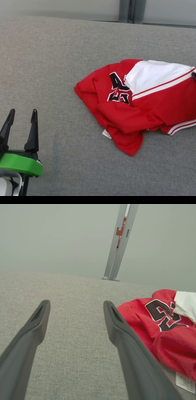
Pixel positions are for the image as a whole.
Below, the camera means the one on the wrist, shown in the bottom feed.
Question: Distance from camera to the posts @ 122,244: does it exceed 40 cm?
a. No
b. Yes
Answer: b. Yes

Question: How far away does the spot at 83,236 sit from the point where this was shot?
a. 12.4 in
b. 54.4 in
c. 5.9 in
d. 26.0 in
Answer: d. 26.0 in

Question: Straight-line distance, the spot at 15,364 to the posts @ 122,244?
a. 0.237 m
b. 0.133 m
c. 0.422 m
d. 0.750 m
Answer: d. 0.750 m

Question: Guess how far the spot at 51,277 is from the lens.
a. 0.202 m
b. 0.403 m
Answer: b. 0.403 m

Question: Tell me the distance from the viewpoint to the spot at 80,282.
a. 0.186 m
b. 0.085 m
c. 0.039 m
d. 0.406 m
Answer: d. 0.406 m

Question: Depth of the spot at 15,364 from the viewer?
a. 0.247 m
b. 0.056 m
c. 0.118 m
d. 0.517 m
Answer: b. 0.056 m

